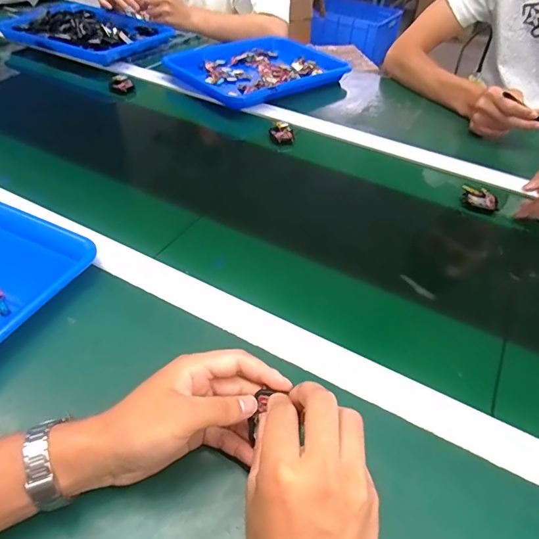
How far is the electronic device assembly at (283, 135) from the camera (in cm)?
69.2
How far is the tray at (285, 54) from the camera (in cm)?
88.9
